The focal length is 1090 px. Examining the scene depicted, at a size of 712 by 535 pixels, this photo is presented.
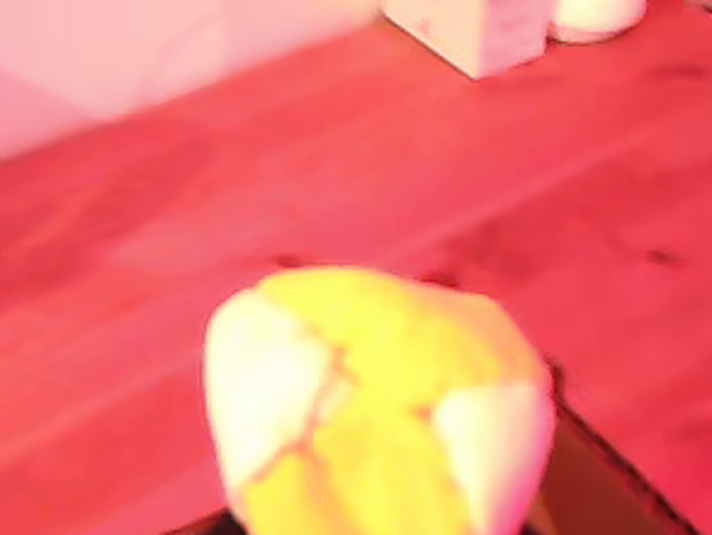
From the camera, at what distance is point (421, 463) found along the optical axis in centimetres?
9.9

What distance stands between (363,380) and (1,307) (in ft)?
1.350

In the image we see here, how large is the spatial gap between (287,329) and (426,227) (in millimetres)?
418

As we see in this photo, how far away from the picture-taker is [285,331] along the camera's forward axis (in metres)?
0.112

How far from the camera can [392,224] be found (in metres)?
0.529

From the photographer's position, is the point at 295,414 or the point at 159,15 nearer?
the point at 295,414

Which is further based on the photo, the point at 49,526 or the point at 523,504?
the point at 49,526

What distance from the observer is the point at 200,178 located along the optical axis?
0.555m

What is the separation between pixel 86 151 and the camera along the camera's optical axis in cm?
57.0

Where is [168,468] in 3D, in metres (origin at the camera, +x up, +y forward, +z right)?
(-0.077, 0.422, -0.072)

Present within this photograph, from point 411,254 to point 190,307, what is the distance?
10.6 cm

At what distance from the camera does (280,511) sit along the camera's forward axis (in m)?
0.099

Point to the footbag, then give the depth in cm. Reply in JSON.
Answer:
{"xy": [375, 429], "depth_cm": 10.1}

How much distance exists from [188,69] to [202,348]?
202 mm

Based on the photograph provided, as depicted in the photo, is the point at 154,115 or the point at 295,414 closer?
the point at 295,414

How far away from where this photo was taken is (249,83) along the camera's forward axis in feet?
2.029

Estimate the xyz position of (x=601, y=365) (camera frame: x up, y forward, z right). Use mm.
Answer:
(-41, 463, 102)

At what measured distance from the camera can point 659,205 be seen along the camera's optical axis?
54.1 cm
